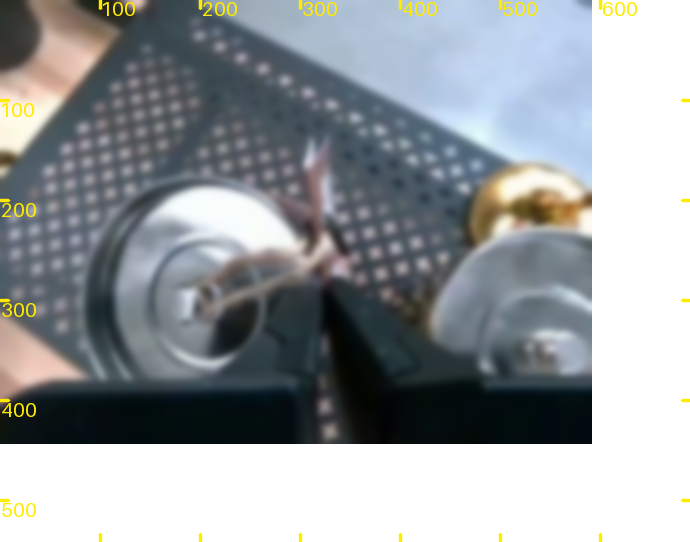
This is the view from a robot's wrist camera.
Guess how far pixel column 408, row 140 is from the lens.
229 mm
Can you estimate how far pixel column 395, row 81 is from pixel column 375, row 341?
1441 mm
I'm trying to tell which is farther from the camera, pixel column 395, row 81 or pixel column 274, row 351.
pixel column 395, row 81
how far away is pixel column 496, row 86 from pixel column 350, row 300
1517 mm
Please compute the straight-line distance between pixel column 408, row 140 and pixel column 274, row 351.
191 mm
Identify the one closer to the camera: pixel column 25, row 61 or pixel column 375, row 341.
pixel column 375, row 341
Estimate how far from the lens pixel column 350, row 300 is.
87 mm
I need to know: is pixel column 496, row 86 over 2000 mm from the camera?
no
